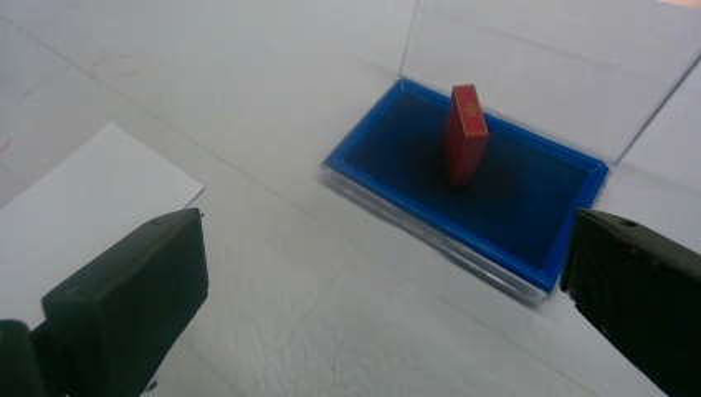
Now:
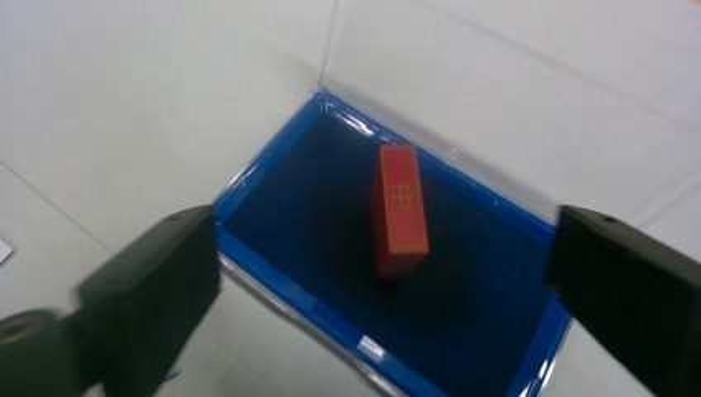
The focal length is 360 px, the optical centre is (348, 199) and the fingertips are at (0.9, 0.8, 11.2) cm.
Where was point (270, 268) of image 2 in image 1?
[378, 182]
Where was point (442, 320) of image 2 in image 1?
[498, 208]
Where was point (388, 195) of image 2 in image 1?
[461, 108]
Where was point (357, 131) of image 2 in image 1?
[429, 103]
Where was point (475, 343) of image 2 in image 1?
[524, 221]
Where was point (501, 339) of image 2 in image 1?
[543, 219]
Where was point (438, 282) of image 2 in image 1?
[494, 186]
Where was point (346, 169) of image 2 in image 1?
[423, 125]
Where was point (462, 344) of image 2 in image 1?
[514, 223]
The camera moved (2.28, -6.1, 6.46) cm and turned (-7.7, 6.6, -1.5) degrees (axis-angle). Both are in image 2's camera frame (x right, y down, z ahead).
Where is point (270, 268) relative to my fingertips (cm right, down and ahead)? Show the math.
In image 1: (378, 182)
Lens distortion: small
Without the rotation = (378, 182) rotated by (7.7, -6.6, 1.5) degrees = (338, 133)
Parallax in y = 133 - 268 = -135 px
Pixels from centre = 133 - 199 = -66 px
Depth = (focal length · move down - pixels from centre · move ahead) / parallax = (360 · (-6.1) - (-66) · 6.46) / (-135) = (-2196 - (-426.36)) / (-135) = -1769.64 / (-135) = 13.1 cm
Right of the camera = (x - centre x) · depth / focal length = (270 - 348) · 13.1 / 360 = -2.8 cm
Down from the camera = (y - centre y) · depth / focal length = (268 - 199) · 13.1 / 360 = 2.5 cm
Offset = (right, down, depth) - fingertips = (-2.8, 2.5, 13.1) - (0.9, 0.8, 11.2) = (-3.7, 1.7, 1.9) cm
Between the fingers? no
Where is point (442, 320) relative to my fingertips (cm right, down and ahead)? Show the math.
In image 1: (498, 208)
Lens distortion: small
Without the rotation = (498, 208) rotated by (7.7, -6.6, 1.5) degrees = (452, 163)
Parallax in y = 163 - 320 = -157 px
Pixels from centre = 163 - 199 = -36 px
Depth = (focal length · move down - pixels from centre · move ahead) / parallax = (360 · (-6.1) - (-36) · 6.46) / (-157) = (-2196 - (-232.56)) / (-157) = -1963.44 / (-157) = 12.5 cm
Right of the camera = (x - centre x) · depth / focal length = (442 - 348) · 12.5 / 360 = 3.3 cm
Down from the camera = (y - centre y) · depth / focal length = (320 - 199) · 12.5 / 360 = 4.2 cm
Offset = (right, down, depth) - fingertips = (3.3, 4.2, 12.5) - (0.9, 0.8, 11.2) = (2.4, 3.4, 1.3) cm
Between the fingers? no
